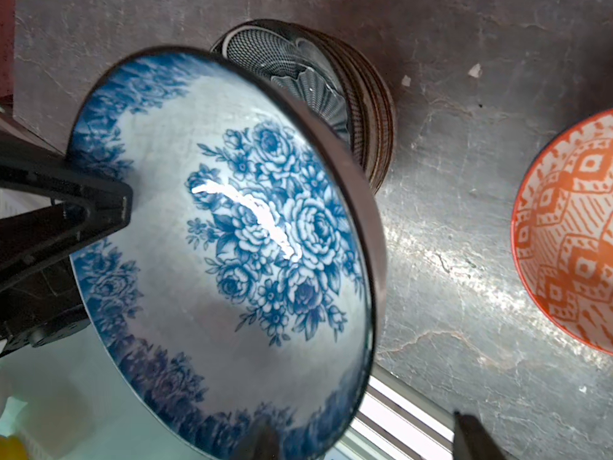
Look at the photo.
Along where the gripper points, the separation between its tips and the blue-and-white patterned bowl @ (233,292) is seventy-five millimetres.
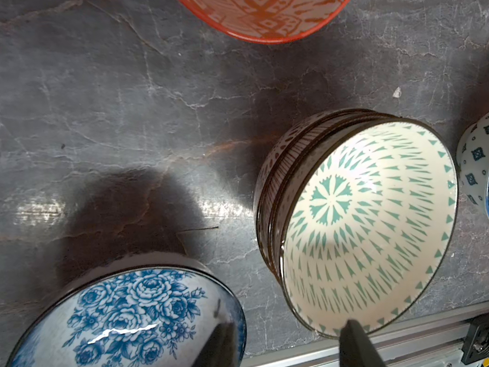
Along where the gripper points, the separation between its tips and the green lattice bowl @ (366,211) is one hundred seventeen millimetres.
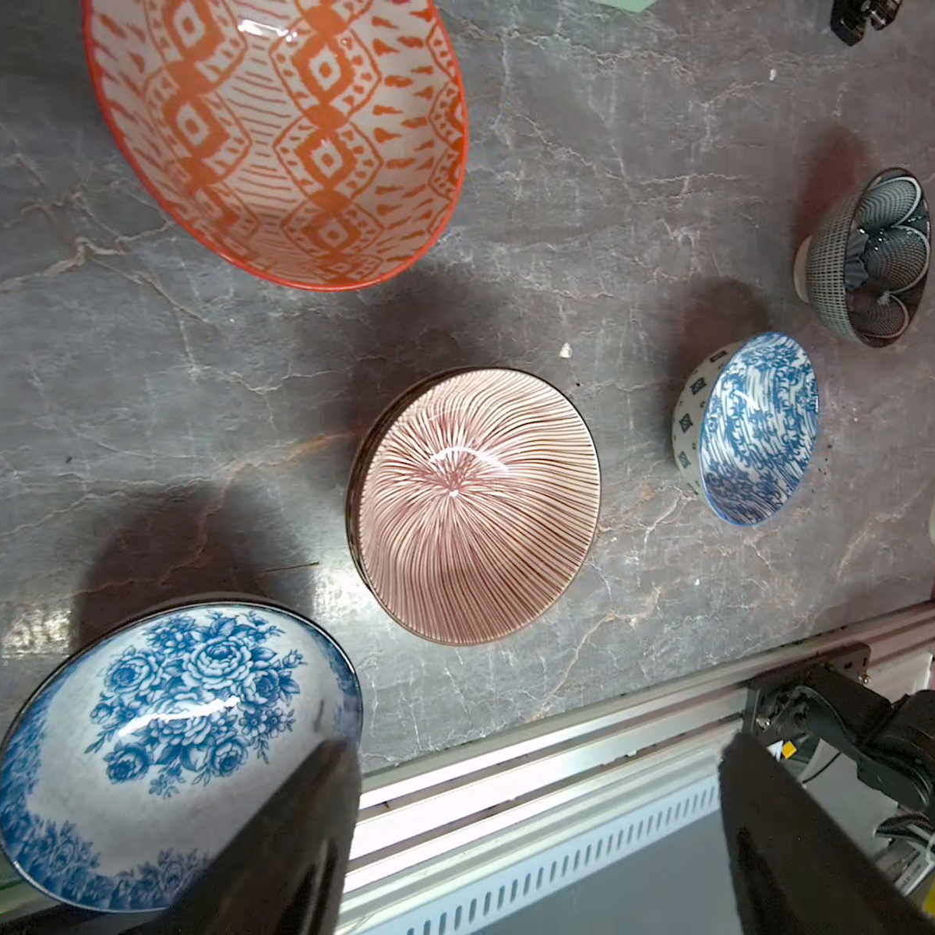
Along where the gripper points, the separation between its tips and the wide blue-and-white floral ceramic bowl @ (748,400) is three hundred millimetres.
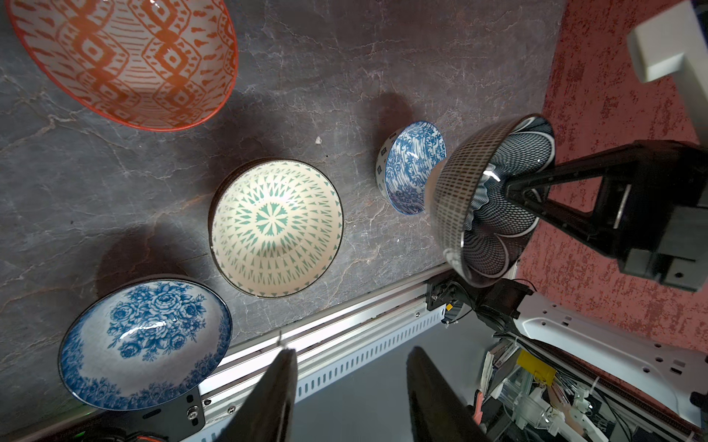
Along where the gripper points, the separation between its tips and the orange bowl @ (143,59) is one hundred seventy-two millimetres.
